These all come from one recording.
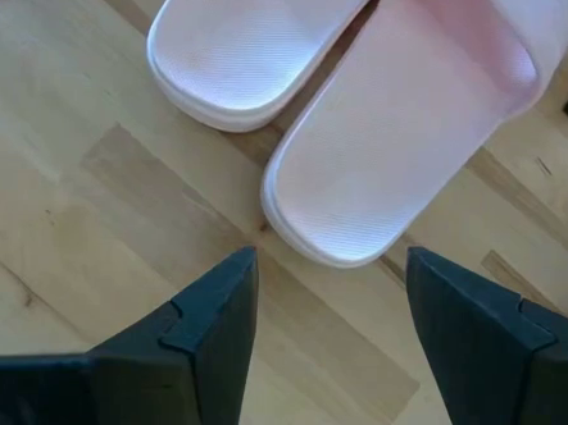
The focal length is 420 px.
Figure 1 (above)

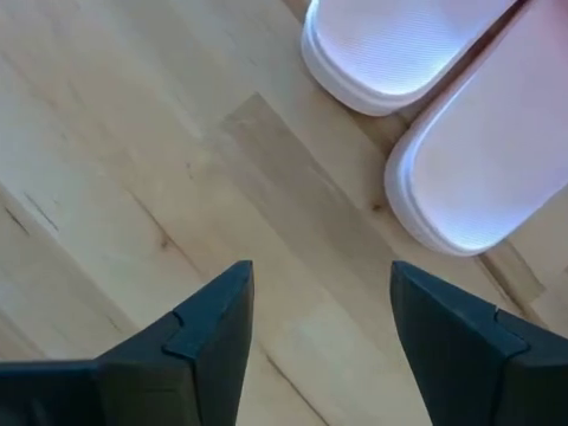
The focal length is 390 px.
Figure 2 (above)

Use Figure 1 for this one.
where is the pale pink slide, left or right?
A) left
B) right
B
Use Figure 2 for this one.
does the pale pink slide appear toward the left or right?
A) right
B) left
A
